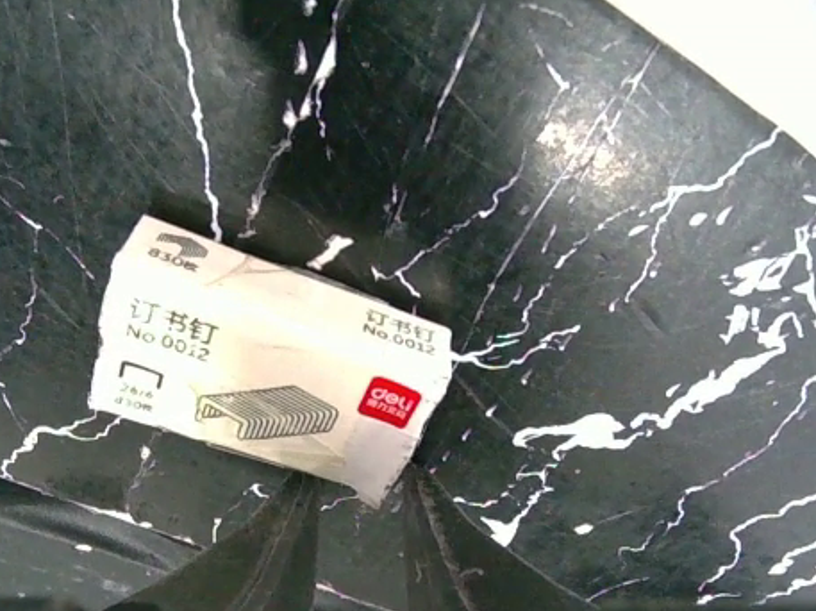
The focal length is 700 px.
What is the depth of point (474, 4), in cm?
9.1
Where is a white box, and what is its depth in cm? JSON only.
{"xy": [233, 351], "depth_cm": 10.8}
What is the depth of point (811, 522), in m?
0.150
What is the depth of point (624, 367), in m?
0.127
